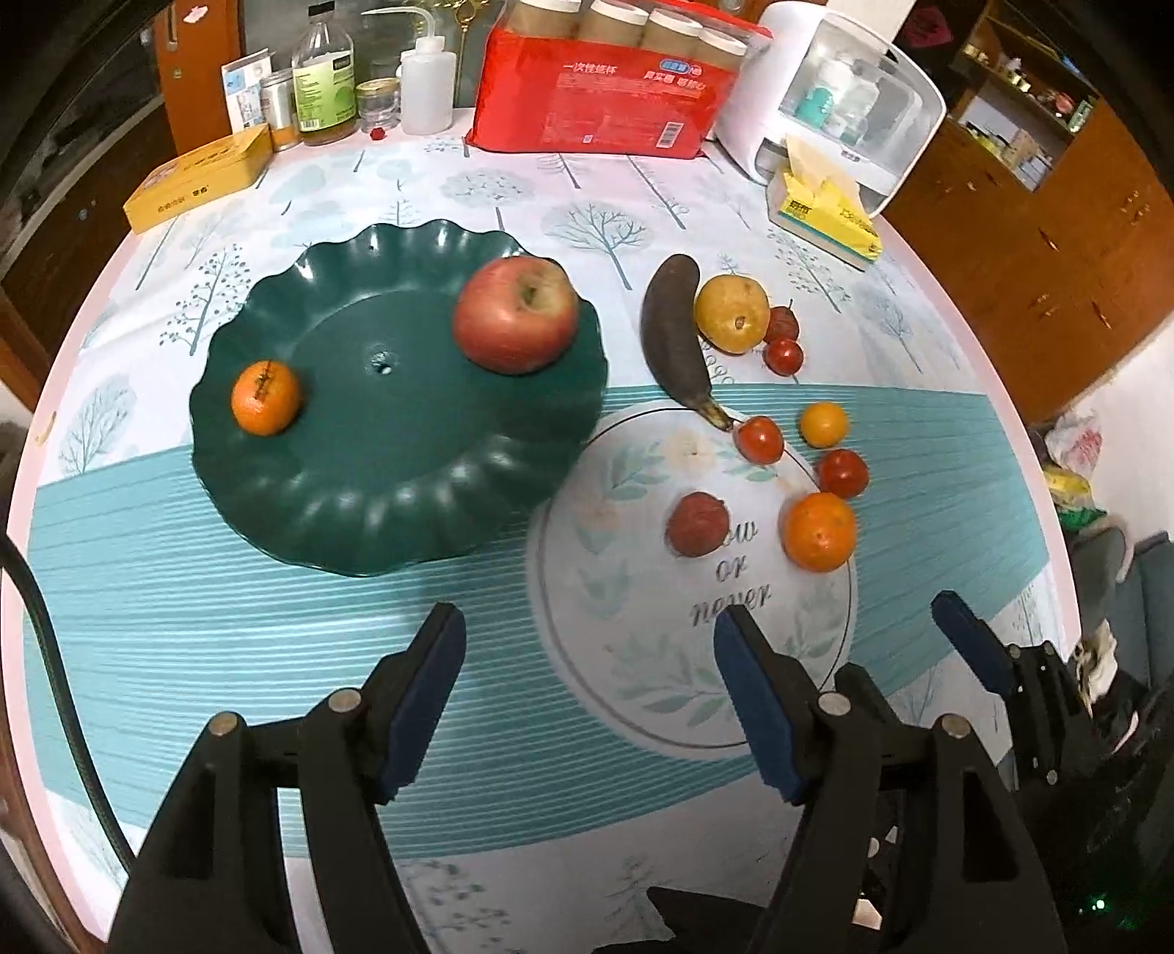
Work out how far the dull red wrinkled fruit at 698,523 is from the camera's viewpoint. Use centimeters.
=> Roughly 21.4cm.
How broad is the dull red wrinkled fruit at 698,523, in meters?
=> Roughly 0.031m.
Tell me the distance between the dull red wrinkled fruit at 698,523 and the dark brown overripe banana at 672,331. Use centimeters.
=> Roughly 12.0cm.
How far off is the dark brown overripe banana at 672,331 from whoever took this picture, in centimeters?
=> Roughly 25.6cm.
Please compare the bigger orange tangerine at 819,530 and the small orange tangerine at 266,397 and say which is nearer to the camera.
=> The small orange tangerine.
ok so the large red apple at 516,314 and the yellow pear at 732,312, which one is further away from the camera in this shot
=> The yellow pear.
